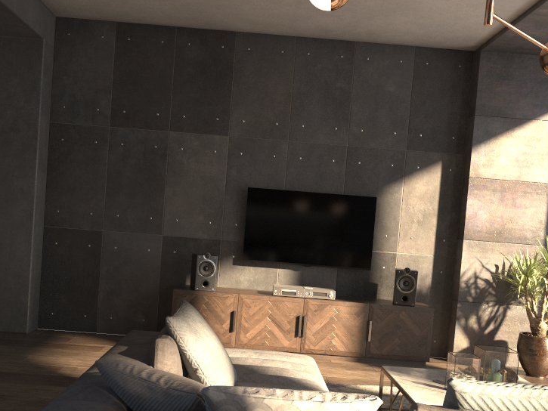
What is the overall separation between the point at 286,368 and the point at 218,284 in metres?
2.81

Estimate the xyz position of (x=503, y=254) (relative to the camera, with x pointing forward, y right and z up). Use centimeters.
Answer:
(635, 217, -47)

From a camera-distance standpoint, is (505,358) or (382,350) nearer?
(505,358)

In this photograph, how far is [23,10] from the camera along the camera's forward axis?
5.70 meters

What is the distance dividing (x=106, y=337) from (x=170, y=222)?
1.28 m

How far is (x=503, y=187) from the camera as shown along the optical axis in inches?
256

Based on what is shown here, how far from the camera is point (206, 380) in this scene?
2930mm

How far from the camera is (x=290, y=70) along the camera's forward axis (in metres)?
6.66

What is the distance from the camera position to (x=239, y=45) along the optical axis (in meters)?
6.65

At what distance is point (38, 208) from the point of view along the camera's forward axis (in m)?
6.37

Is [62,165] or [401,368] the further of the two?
[62,165]

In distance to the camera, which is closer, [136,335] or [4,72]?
[136,335]

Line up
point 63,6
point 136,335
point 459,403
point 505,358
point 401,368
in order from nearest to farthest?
point 459,403, point 136,335, point 505,358, point 401,368, point 63,6

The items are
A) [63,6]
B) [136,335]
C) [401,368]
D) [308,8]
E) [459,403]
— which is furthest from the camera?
[63,6]

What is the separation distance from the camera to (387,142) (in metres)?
6.67

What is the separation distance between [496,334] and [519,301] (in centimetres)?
38

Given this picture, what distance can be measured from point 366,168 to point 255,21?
5.73 ft

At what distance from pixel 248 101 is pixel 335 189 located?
121 centimetres

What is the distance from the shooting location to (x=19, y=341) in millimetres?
5849

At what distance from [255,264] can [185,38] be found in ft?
7.54

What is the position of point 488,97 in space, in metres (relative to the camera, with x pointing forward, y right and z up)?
(6.52, 2.05, 1.03)

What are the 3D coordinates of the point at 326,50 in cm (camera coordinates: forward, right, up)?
(668, 52, 150)

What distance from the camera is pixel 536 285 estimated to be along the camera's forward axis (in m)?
6.08
